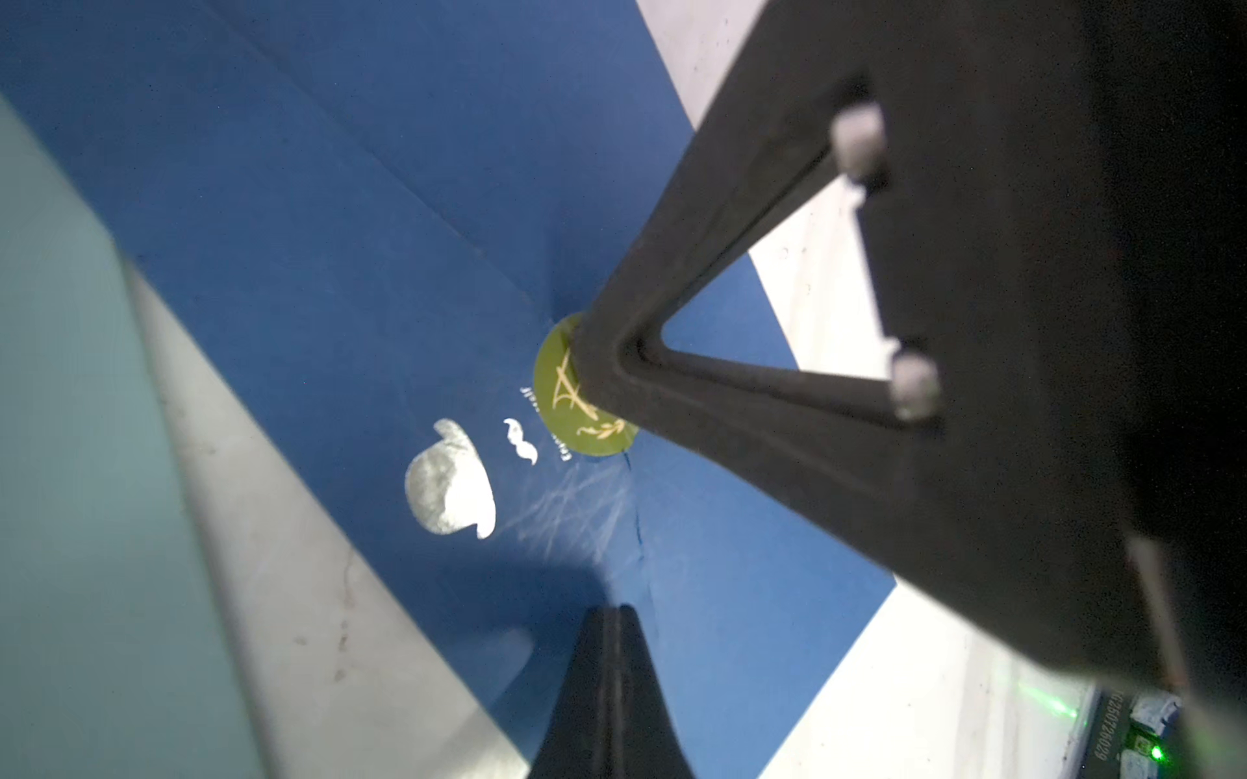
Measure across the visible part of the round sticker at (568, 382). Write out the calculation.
Physical span ≈ 2.7 cm
Edge pixels: (546, 337), (605, 456)
Span in pixels = √((605 - 546)² + (456 - 337)²) = 133 px
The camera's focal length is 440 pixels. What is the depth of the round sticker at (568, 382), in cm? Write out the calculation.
Distance from the camera = focal length · physical span / span in pixels = 440 · 2.7 / 133 = 8.9 cm
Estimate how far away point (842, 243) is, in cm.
13.0
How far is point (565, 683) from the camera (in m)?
0.072
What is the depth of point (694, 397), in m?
0.067
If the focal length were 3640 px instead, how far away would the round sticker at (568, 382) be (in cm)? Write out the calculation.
Distance from the camera = focal length · physical span / span in pixels = 3640 · 2.7 / 133 = 73.9 cm
